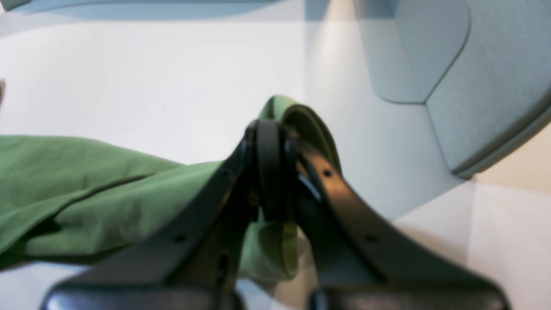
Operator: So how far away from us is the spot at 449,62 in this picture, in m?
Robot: around 0.247 metres
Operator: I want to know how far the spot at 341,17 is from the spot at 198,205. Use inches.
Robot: around 17.4 inches
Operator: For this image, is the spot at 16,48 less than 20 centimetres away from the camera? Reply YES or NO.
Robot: NO
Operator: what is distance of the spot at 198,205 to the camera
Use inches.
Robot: around 2.8 inches
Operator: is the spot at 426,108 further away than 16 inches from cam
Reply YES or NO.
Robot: NO
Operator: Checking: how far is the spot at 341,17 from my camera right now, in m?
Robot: around 0.409 metres
